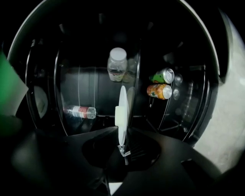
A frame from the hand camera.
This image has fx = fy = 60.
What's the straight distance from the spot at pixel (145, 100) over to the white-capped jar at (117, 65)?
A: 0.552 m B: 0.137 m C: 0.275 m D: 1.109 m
C
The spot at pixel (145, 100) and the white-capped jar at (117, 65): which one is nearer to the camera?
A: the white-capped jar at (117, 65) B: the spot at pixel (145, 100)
A
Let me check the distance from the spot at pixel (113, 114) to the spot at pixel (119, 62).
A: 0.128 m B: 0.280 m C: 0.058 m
B
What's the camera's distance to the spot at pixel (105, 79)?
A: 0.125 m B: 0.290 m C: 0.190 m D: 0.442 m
B
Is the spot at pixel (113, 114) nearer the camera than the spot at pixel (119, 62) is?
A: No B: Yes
A
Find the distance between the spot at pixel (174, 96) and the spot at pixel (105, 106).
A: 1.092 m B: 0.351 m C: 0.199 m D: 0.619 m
B
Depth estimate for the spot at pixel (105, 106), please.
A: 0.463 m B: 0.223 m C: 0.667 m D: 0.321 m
D
